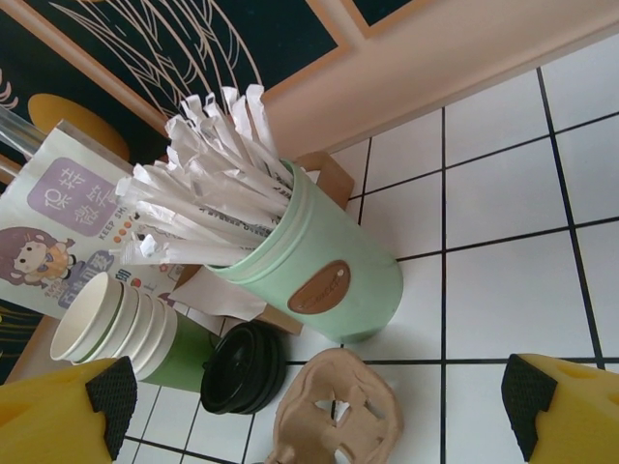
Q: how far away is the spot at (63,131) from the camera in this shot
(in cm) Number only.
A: 44.7
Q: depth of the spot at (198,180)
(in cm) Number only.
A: 20.8
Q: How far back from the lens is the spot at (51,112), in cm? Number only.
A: 65.6
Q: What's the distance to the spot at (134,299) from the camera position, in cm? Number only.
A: 38.8
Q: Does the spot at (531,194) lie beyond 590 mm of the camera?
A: no
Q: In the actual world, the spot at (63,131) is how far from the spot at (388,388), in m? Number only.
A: 0.453
